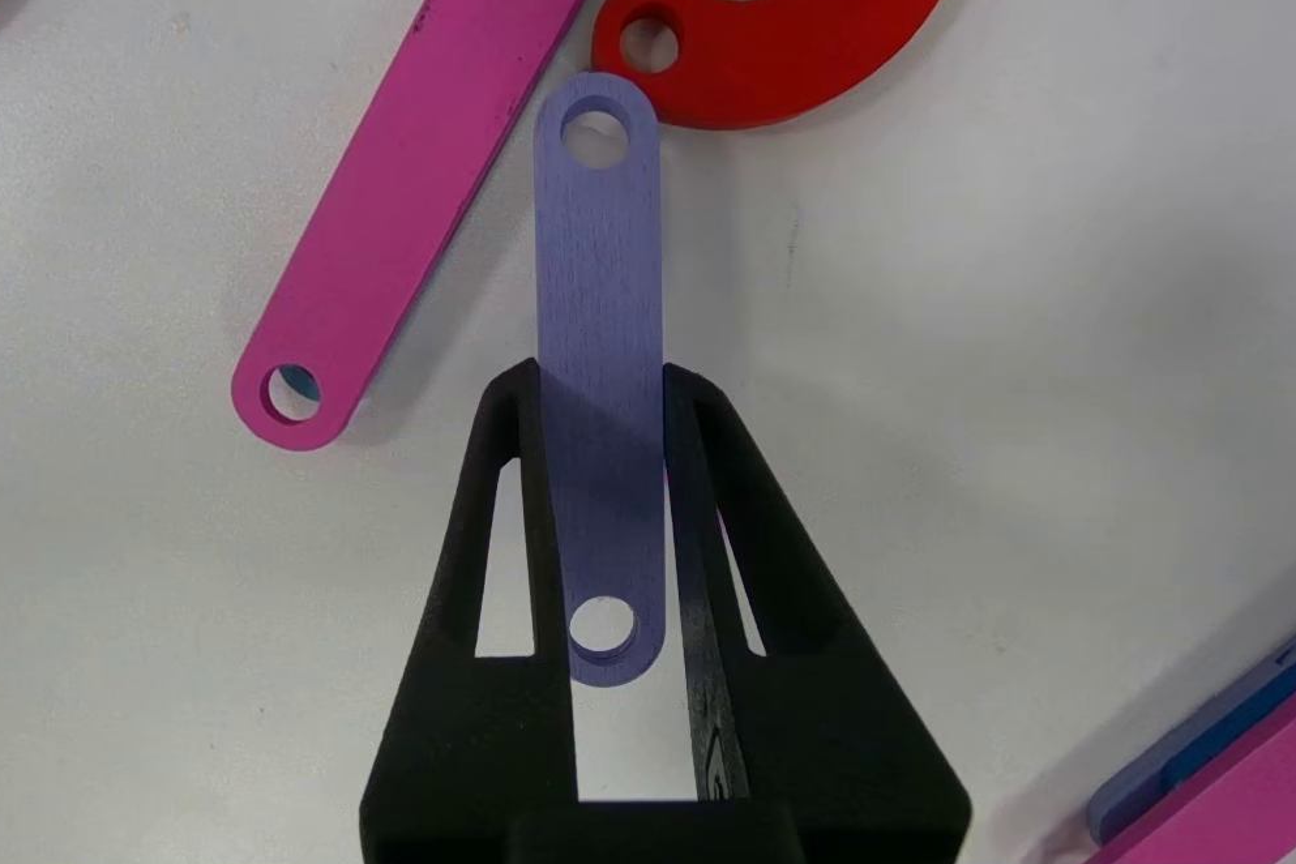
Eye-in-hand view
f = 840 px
How wide does the short purple strip seen at column 599, row 257 measure (metres)?
That'd be about 0.017 m.
Quick question, how long is the short purple strip seen at column 599, row 257 (metres)?
It's about 0.088 m long.
Kindly provide the distance between the short purple strip seen at column 599, row 257 and the red C-shaped curve seen at column 770, row 48. Give it in metres.
Just about 0.047 m.
Please tell me the depth of the short purple strip seen at column 599, row 257 as seen from the camera. Give it in metres.
The camera is 0.116 m from the short purple strip seen at column 599, row 257.
